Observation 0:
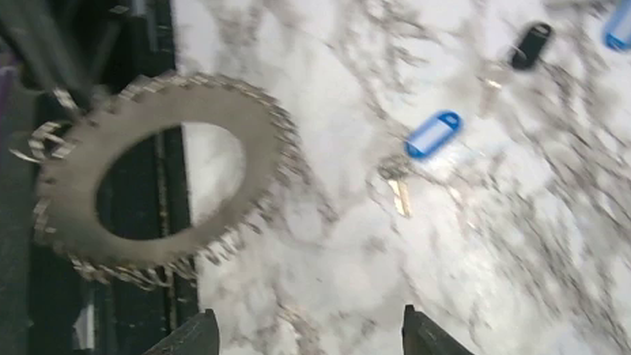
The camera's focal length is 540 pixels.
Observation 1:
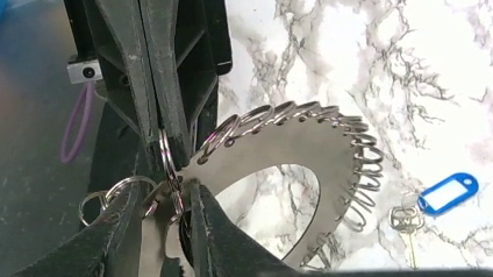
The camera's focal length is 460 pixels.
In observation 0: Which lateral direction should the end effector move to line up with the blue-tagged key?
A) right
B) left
A) right
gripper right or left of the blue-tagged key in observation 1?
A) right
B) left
B) left
